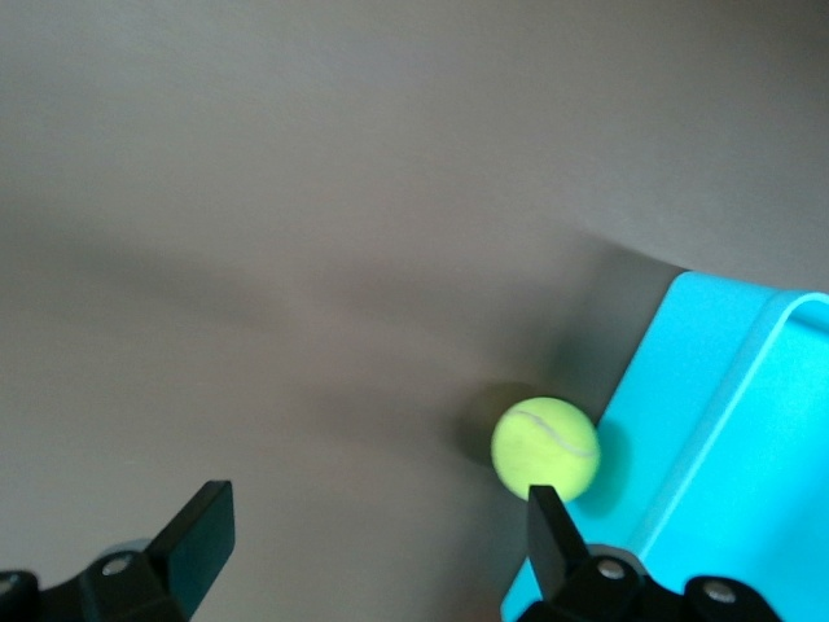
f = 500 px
**Question:** With x right, y down, z forward as the camera axes, give the position of the yellow-green tennis ball relative to the gripper's fingertips in cm.
**Answer:** (9.0, 2.1, 14.7)

